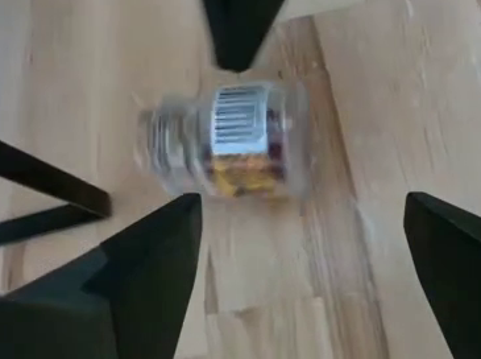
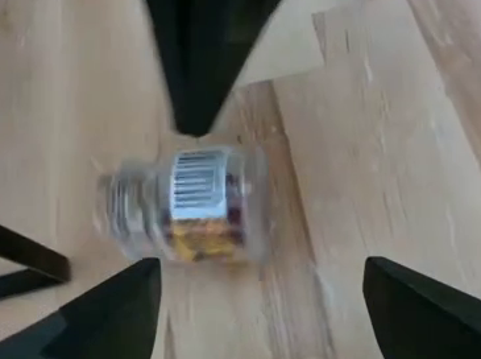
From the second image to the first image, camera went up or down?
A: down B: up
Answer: A
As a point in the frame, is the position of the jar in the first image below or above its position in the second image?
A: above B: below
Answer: A
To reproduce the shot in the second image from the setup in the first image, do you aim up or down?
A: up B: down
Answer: A
